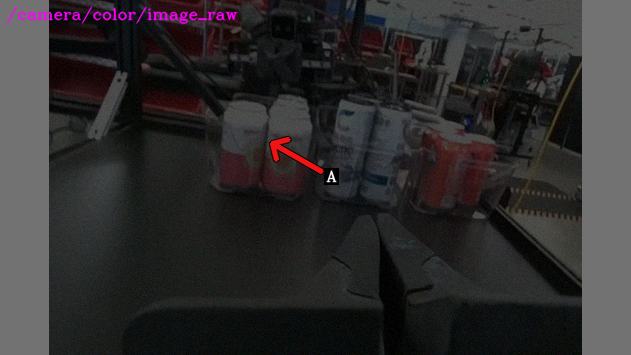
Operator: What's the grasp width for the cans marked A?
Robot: 6.5cm
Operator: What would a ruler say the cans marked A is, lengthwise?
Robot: 13.3cm
